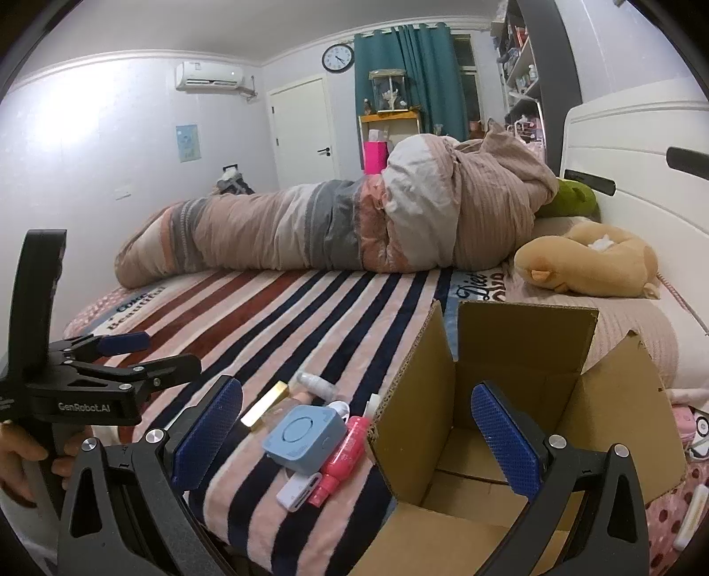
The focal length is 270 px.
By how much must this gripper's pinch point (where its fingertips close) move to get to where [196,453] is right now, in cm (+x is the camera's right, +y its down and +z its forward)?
(-5.3, 1.3, -6.1)

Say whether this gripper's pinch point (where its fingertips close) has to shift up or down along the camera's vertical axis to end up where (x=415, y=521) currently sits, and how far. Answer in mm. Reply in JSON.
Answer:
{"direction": "down", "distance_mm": 96}

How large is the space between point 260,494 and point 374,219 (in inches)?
24.83

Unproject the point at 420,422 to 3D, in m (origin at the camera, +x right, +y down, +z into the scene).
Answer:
(0.050, 0.089, 0.185)

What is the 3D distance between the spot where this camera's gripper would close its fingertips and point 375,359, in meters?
0.316

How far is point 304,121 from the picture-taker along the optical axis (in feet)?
9.427

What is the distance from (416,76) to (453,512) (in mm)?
3239

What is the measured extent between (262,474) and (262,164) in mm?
3642

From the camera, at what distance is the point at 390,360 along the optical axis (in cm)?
43.2

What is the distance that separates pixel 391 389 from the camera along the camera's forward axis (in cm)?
14.7

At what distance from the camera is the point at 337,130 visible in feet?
9.235

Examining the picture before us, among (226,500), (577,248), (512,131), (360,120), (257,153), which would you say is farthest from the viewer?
(257,153)

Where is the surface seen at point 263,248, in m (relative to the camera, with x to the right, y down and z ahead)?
(-0.264, -0.157, 0.757)

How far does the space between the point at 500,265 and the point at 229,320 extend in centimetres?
72.1

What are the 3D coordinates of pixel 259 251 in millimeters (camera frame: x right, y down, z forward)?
(-276, -150, 760)

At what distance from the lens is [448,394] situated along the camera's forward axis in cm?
24.9

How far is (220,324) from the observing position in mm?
579

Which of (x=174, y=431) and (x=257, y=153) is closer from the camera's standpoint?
(x=174, y=431)

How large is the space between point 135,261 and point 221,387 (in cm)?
106.4

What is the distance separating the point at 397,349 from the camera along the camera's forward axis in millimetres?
452

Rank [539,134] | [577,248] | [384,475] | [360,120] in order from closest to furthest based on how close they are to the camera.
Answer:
1. [384,475]
2. [577,248]
3. [539,134]
4. [360,120]

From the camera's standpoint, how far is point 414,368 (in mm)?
172

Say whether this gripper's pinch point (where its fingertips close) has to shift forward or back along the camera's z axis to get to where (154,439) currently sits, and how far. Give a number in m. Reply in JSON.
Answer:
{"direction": "back", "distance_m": 0.069}

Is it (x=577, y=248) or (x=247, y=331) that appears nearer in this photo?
(x=577, y=248)

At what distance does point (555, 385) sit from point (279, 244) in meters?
0.716

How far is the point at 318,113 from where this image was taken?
2.767 metres
